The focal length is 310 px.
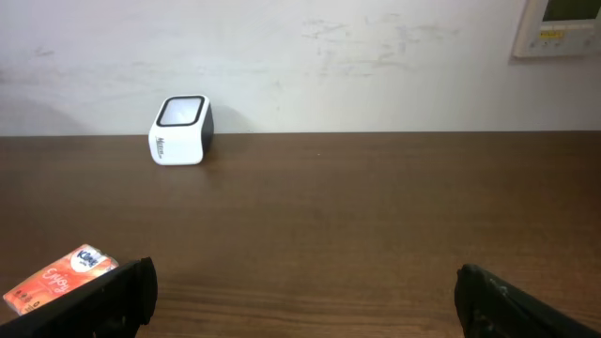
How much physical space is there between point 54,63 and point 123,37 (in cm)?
16.2

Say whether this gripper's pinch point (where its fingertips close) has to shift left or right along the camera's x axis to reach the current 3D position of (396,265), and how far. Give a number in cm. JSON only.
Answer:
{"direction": "right", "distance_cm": 10.3}

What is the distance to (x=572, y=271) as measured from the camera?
0.981 ft

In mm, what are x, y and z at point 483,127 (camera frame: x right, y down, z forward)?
(371, -82, 605)

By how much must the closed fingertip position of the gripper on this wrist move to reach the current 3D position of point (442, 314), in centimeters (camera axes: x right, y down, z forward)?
(12.7, 9.3, 17.0)

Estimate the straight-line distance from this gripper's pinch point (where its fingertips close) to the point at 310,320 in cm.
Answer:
19.7

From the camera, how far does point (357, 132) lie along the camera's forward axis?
2.043 feet

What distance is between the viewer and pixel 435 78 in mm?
565

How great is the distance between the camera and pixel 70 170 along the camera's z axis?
0.528 metres

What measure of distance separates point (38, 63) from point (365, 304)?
2.421ft

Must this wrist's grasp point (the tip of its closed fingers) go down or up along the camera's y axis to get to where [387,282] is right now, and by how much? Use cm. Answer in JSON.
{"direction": "down", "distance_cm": 7.7}

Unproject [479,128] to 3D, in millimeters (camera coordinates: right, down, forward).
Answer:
(364, -80, 607)

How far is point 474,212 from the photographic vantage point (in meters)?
0.384

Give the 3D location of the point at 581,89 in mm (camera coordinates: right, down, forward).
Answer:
(525, -145, 559)

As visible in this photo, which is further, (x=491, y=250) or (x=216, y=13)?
(x=216, y=13)

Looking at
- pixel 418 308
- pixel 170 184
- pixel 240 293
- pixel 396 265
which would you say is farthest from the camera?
pixel 170 184

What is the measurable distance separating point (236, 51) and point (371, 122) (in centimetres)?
29.5

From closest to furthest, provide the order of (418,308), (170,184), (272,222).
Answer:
(418,308) → (272,222) → (170,184)

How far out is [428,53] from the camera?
0.543 metres

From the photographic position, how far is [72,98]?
0.629m

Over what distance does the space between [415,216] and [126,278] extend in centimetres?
35.8

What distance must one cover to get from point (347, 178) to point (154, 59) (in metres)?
0.430

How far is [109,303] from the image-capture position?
0.250 ft

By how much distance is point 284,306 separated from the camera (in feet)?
0.913

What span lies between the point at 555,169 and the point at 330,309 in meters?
0.439

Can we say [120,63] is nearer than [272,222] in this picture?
No
